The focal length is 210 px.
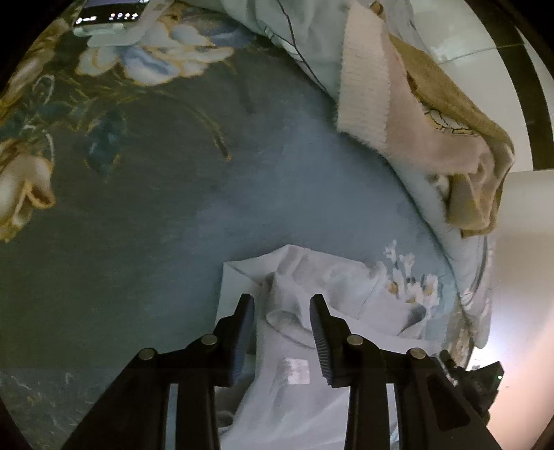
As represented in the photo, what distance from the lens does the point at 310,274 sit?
0.537ft

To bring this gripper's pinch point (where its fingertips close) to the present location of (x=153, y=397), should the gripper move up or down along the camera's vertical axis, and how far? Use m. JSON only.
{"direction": "down", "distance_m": 0.018}

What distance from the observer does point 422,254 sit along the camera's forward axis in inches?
10.68

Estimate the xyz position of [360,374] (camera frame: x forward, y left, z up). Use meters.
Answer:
(0.058, -0.028, -0.047)

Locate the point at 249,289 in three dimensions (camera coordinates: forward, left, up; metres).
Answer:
(0.143, 0.020, -0.036)

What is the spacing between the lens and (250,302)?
108 millimetres

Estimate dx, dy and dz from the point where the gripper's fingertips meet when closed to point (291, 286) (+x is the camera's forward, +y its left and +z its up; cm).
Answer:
(2.0, -0.9, 0.0)

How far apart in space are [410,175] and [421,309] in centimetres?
19.1

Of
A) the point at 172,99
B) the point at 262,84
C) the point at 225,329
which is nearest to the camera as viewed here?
the point at 225,329

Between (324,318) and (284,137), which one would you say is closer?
(324,318)

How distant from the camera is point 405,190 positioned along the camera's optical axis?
0.818 feet

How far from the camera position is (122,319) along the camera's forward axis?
0.101 meters

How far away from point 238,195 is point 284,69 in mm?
148

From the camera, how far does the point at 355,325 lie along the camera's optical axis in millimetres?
179

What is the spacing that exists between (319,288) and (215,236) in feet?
0.298

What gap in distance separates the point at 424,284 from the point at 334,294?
0.699 feet

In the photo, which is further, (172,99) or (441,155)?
(441,155)

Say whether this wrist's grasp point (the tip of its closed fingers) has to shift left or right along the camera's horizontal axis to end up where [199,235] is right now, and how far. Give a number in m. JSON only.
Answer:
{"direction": "left", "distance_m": 0.051}

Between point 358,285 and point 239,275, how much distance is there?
4.33 inches

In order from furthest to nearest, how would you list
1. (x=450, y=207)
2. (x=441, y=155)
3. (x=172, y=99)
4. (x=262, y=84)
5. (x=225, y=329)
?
1. (x=450, y=207)
2. (x=441, y=155)
3. (x=262, y=84)
4. (x=172, y=99)
5. (x=225, y=329)

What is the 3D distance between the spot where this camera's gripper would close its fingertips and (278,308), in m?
0.017

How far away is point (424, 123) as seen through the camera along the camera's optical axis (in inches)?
6.96

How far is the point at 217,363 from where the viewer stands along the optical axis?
6.8cm

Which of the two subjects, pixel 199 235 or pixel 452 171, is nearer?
pixel 199 235

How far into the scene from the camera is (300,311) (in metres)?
0.147

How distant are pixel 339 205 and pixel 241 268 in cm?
10.5

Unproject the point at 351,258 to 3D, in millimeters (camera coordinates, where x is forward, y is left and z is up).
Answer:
(193, -69, -20)
